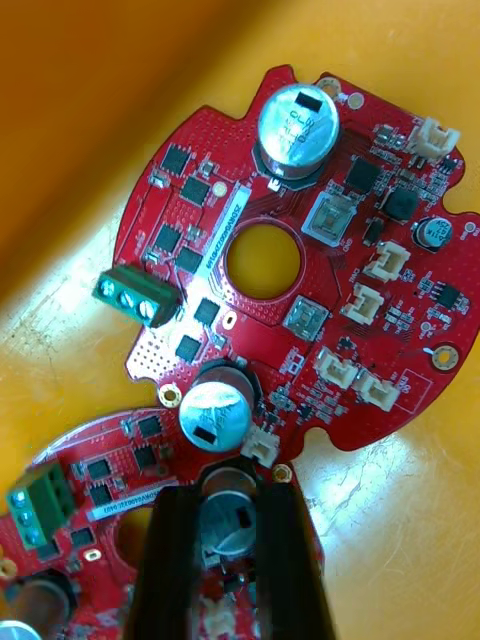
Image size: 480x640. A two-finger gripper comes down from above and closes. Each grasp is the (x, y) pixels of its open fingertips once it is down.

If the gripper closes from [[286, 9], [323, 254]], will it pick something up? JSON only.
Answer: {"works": true}

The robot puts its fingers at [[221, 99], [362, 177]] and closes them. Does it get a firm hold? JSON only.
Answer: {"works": true}

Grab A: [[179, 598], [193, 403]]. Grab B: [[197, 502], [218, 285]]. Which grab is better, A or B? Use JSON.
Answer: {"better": "B", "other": "finger_hits_object"}

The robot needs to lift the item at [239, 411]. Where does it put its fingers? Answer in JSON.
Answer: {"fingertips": [[150, 393], [289, 408]]}

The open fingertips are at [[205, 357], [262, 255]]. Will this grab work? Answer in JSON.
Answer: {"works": false, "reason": "misses"}

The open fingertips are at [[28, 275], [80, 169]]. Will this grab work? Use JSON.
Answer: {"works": false, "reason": "misses"}

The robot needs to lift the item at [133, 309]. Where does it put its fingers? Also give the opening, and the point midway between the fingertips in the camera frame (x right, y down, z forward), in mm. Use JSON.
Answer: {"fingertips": [[111, 342], [170, 242]], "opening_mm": 33, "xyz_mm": [-26, -5, 112]}

